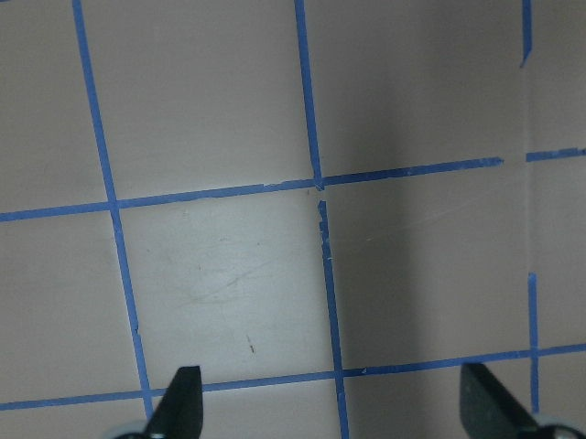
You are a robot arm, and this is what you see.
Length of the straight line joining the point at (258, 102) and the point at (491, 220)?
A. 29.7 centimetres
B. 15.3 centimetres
A
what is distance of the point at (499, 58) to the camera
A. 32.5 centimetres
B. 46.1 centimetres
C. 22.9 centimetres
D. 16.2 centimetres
B
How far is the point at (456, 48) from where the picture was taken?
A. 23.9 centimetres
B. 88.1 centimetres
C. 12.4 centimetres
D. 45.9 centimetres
D
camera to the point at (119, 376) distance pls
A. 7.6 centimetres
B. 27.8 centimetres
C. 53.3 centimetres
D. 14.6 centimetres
C
